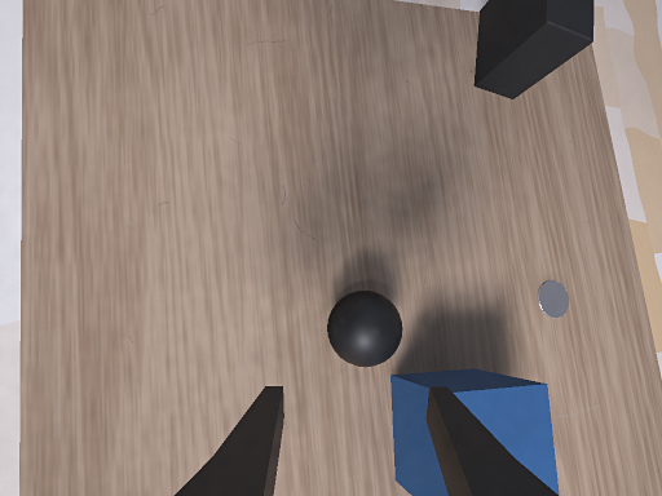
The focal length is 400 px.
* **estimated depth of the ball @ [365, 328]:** 19 cm
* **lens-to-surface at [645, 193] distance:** 31 cm
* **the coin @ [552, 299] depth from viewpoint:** 27 cm
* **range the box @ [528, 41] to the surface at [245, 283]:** 22 cm
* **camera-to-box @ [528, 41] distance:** 23 cm
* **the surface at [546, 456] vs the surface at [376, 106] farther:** the surface at [376, 106]
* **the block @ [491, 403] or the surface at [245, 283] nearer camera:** the block @ [491, 403]
